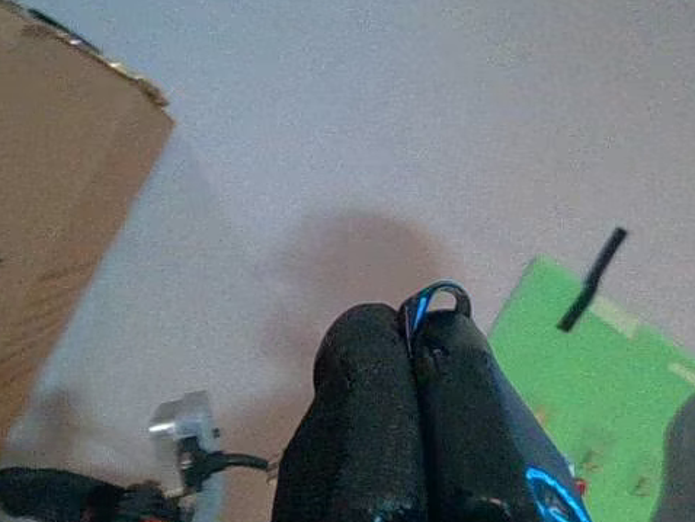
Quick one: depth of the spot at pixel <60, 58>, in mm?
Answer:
approximately 372 mm
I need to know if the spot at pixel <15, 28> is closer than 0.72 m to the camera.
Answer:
yes
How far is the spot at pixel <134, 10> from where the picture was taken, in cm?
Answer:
approximately 51.6 cm
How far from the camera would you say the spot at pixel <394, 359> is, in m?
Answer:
approximately 0.076 m
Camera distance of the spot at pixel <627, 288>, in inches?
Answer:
approximately 26.8 in
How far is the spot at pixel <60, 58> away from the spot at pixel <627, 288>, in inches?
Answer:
approximately 24.0 in
